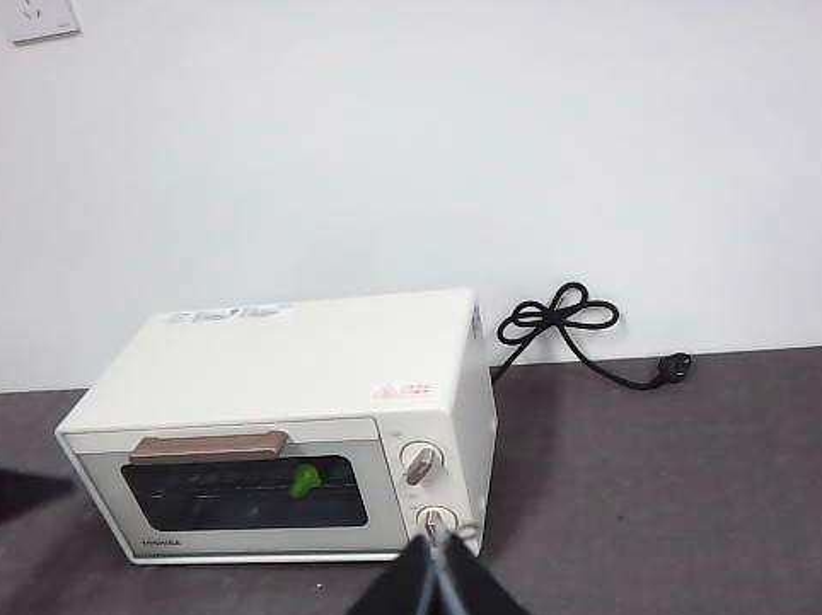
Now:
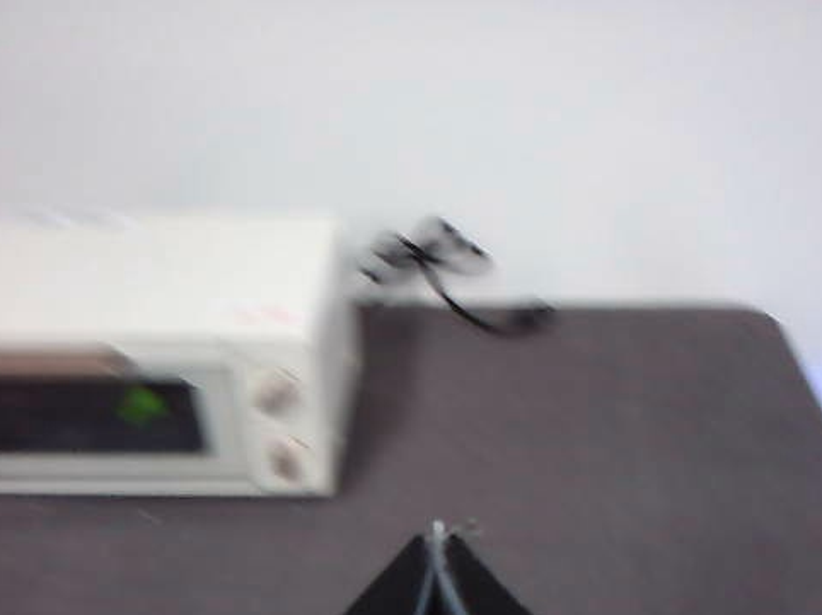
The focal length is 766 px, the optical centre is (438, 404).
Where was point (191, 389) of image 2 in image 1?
[344, 461]
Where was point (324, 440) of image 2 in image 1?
[471, 506]
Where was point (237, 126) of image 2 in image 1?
[378, 220]
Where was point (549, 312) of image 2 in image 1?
[688, 362]
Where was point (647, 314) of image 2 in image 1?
[798, 356]
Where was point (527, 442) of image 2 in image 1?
[675, 496]
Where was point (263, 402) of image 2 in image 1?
[409, 472]
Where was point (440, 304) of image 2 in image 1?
[579, 363]
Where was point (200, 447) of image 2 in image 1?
[358, 515]
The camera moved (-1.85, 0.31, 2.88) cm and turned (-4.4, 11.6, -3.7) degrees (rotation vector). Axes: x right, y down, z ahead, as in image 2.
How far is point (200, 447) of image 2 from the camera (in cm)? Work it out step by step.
Match in image 1: (358, 515)
Lens distortion: small
With the camera's turn undone = (358, 515) rotated by (4.4, -11.6, 3.7) degrees = (191, 448)
Disparity in x = 191 − 200 = -9 px, too small to triangulate
Depth by eye ≈ 65.5 cm
